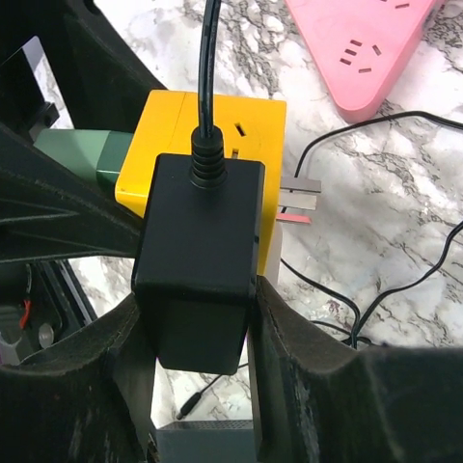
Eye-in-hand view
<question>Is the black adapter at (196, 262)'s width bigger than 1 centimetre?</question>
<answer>yes</answer>
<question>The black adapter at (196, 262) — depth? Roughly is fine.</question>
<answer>It's about 9 centimetres away.</answer>
